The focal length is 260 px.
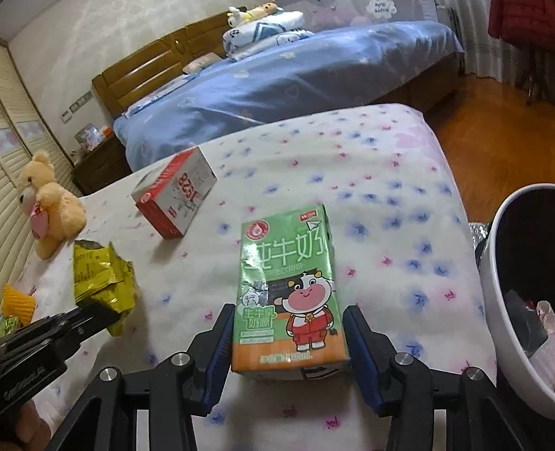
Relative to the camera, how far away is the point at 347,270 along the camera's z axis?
13.0 cm

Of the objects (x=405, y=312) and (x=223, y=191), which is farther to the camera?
(x=223, y=191)

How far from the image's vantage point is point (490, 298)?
104 millimetres

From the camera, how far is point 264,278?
110 millimetres

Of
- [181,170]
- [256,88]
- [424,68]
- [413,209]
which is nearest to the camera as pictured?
[413,209]

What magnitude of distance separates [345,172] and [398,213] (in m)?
0.059

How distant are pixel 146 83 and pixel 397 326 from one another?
2290mm

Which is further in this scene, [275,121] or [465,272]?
[275,121]

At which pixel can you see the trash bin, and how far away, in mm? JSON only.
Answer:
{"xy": [503, 292], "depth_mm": 103}

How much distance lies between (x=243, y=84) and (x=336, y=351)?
0.564 m

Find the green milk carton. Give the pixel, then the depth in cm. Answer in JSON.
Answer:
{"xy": [289, 288], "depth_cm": 10.3}

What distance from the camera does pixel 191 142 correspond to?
44.9cm

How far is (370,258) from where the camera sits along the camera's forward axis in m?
0.130

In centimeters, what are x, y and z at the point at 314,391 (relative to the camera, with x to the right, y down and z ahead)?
(1.6, 7.2, 9.4)

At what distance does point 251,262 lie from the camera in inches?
4.64

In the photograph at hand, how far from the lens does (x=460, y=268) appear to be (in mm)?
105

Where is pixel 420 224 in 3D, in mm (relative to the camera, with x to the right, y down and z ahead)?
(82, -2, 132)

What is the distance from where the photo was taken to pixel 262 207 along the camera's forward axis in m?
0.191

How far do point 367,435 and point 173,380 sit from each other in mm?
79
